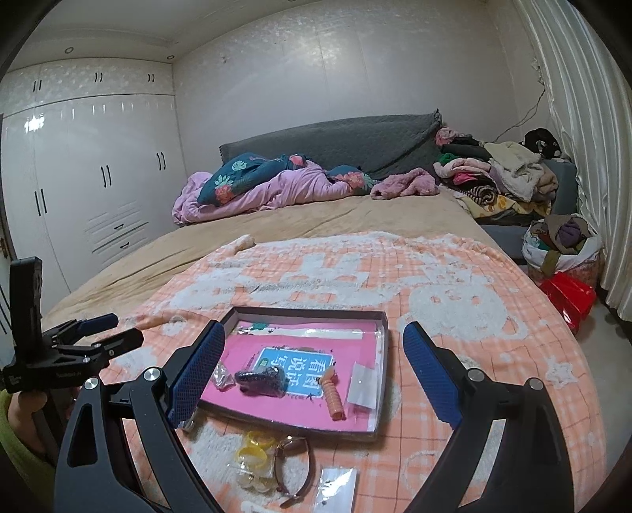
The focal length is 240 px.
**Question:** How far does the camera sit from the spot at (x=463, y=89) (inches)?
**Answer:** The depth is 58 in.

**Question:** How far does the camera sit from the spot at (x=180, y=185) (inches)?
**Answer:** The depth is 103 in.

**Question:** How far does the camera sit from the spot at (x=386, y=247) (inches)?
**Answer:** The depth is 29 in.

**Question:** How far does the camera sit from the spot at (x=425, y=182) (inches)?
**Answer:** The depth is 51 in.

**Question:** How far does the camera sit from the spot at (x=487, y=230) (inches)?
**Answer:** The depth is 49 in.

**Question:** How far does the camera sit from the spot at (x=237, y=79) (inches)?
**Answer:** The depth is 80 in.

